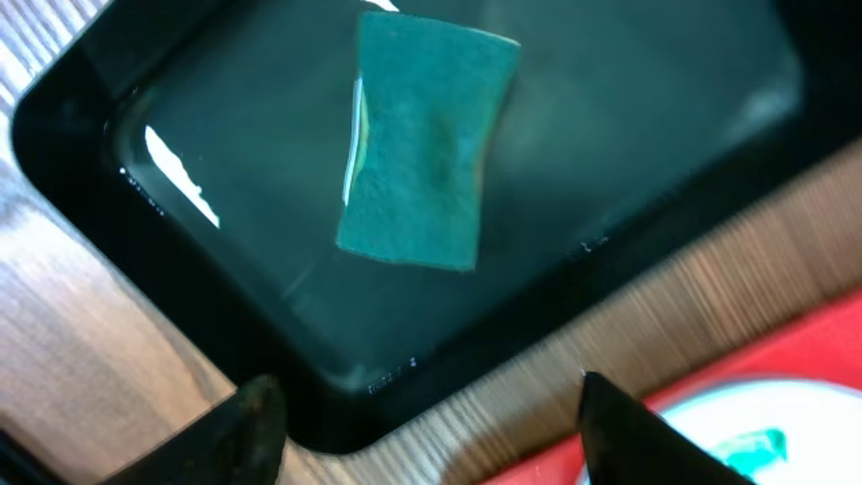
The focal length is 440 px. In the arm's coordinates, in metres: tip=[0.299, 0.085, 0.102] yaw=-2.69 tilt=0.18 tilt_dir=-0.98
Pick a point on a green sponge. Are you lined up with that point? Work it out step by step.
Green sponge: pixel (438, 66)
Spot straight below the gripper: (435, 274)
Error right in the image ≈ -0.001 m
Error up in the image ≈ 0.076 m
Image right, in the arm's axes = (cos(yaw), sin(yaw)) = (cos(-2.69), sin(-2.69)) = (-0.900, -0.436)
Image up, in the arm's axes = (-sin(yaw), cos(yaw)) = (0.436, -0.900)
Move = error right · image right + error up · image up = -0.001 · (-0.900, -0.436) + 0.076 · (0.436, -0.900) = (0.034, -0.068) m
Target = tip + move = (0.299, 0.085) + (0.034, -0.068) = (0.333, 0.017) m
Length of the move = √(0.034² + (-0.068)²) = 0.076 m
Lined up (within 0.02 m)? 0.076 ≥ 0.02, so no
